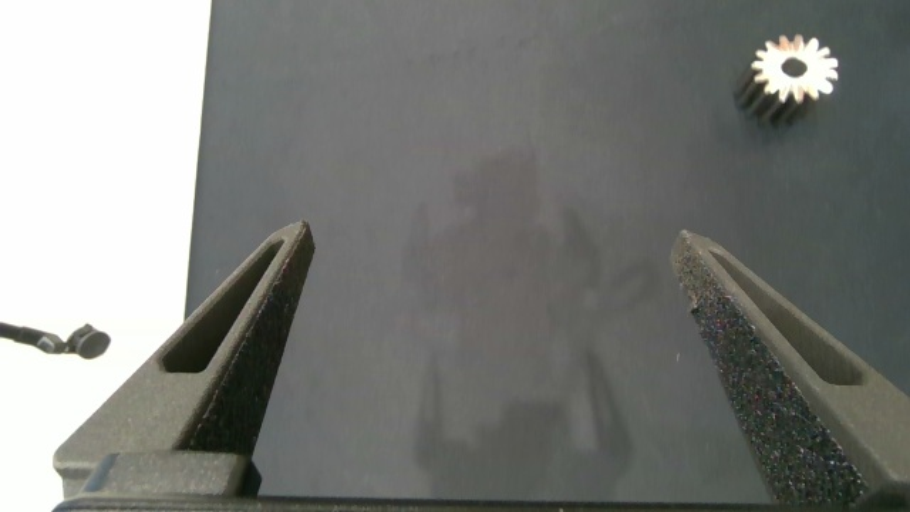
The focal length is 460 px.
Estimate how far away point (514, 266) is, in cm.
32.9
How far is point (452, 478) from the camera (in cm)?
29.5
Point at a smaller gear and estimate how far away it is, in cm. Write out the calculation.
Location: (788, 78)
Edge pixels: (757, 51), (810, 103)
Size in pixels = √((810 - 757)² + (103 - 51)²) = 74 px
Actual size ≈ 4.9 cm
Depth = focal length · actual size / size in pixels = 460 · 4.9 / 74 = 30.5 cm
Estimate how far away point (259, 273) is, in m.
0.103
